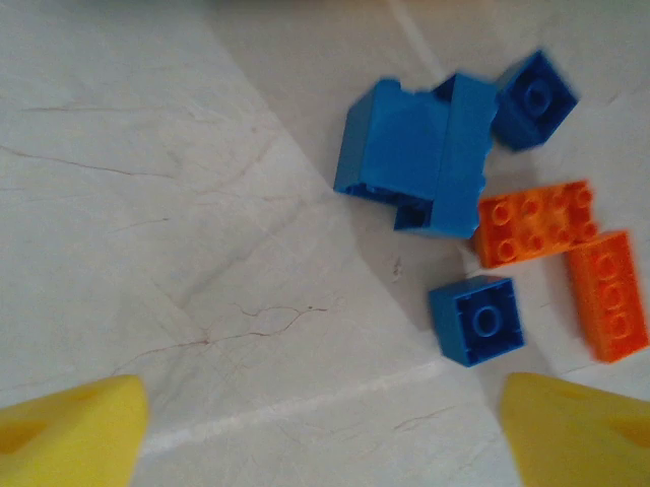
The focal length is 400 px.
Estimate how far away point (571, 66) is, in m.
0.211
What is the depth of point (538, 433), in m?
0.078
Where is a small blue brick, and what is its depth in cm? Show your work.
Pixel: (477, 327)
Opposite edges: (436, 332), (516, 308)
Apparent span = √((516 - 436)² + (332 - 308)²) = 84 px
Physical span ≈ 3.6 cm
Distance = focal length · physical span / apparent span = 400 · 3.6 / 84 = 17.1 cm
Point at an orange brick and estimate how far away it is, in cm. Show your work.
Pixel: (601, 264)
Opposite edges: (577, 303), (639, 291)
Apparent span = √((639 - 577)² + (303 - 291)²) = 63 px
Physical span ≈ 3.2 cm
Distance = focal length · physical span / apparent span = 400 · 3.2 / 63 = 20.3 cm
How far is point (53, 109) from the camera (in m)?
0.145
